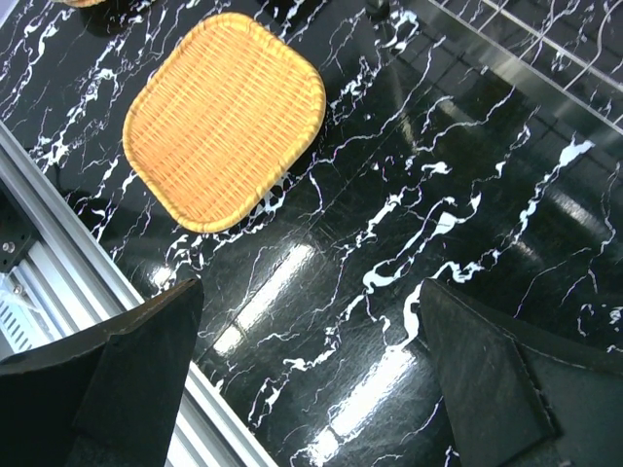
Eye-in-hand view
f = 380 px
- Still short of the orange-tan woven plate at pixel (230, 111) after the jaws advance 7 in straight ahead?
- yes
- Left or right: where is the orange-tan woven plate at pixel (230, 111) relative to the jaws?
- left
